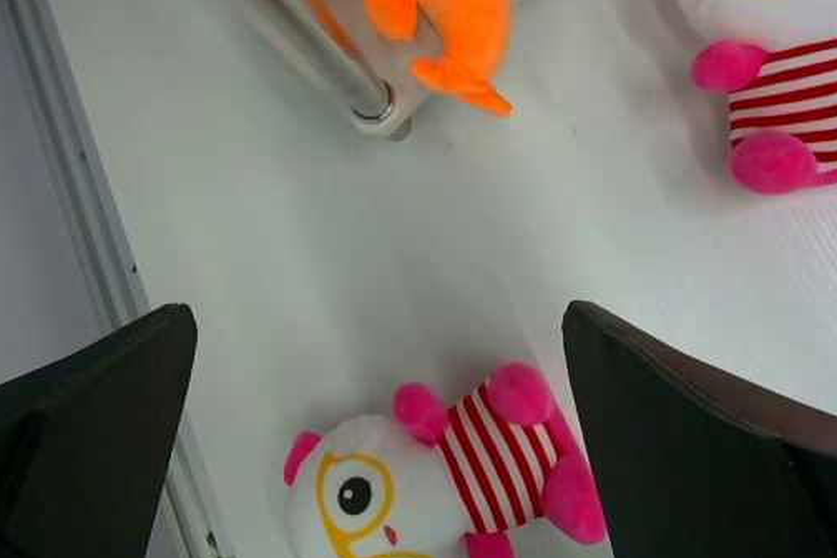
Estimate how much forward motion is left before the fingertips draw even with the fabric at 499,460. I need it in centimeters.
6cm more.

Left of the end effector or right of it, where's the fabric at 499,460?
Right, judging by the image.

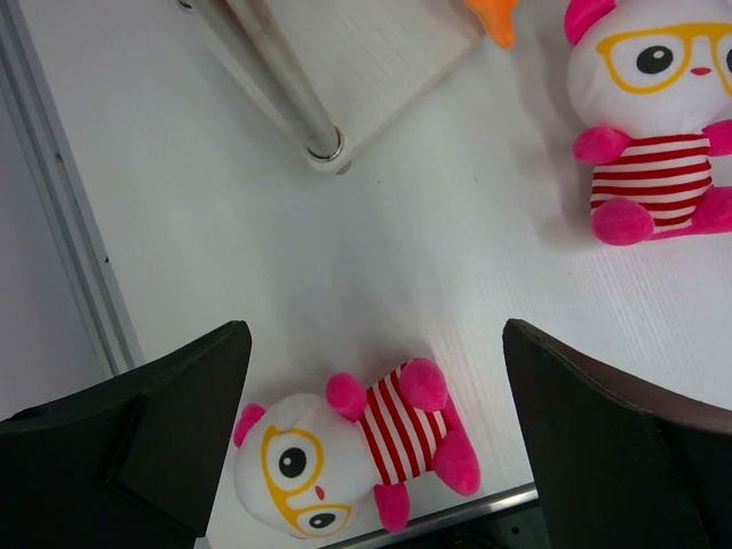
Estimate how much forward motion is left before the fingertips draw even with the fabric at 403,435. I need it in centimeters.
5cm more.

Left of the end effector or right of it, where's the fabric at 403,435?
Right, judging by the image.

